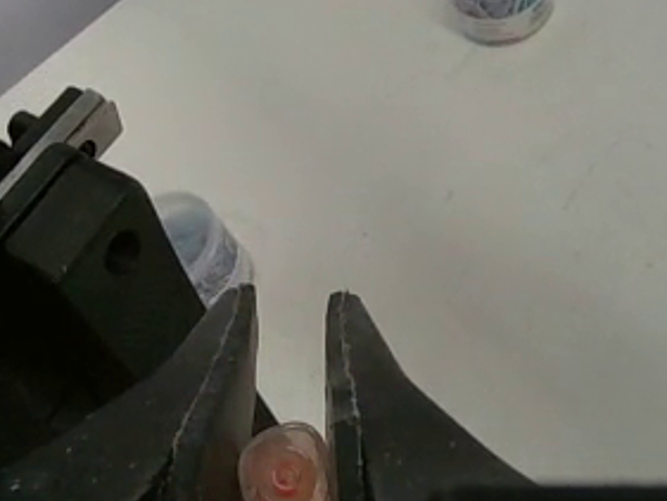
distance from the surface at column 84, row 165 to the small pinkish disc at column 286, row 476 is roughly 60 mm
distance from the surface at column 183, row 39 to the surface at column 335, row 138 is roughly 159 mm
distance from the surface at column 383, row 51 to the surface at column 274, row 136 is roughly 87 mm
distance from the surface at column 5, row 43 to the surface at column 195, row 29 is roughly 168 mm
